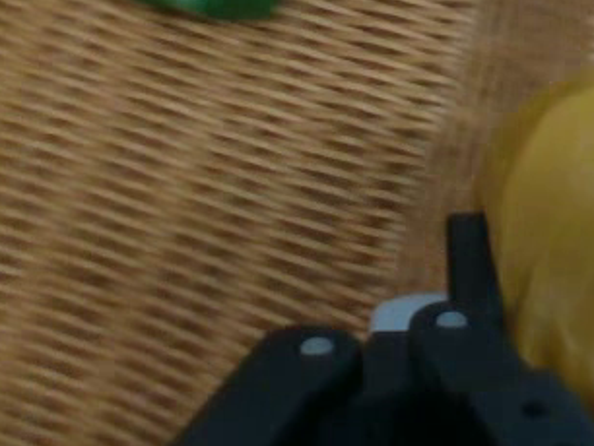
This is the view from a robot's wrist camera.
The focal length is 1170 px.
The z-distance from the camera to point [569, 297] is 15.4 centimeters.
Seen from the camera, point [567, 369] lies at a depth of 15.0 centimeters.
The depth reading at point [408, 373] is 14.6 centimeters.
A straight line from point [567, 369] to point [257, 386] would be 4.2 centimeters long.
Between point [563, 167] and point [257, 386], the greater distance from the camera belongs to point [563, 167].
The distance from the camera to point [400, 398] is 14.2 centimeters.
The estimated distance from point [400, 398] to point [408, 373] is 0.5 centimeters.
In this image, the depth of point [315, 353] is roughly 14.2 centimeters.
